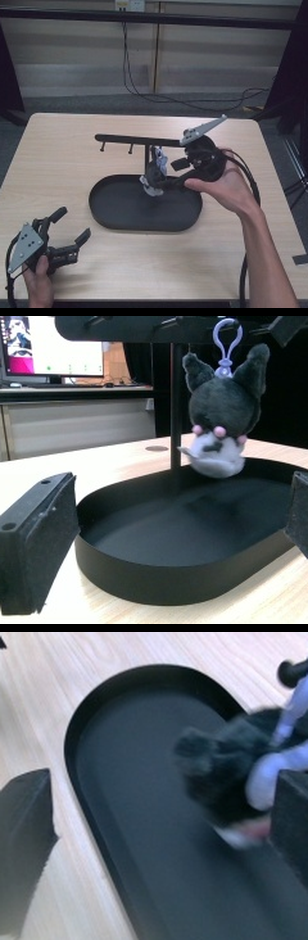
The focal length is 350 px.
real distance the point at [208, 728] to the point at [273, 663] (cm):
10
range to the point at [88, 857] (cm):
28
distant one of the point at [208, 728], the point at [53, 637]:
point at [53, 637]
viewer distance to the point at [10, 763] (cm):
32
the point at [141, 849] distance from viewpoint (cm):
28
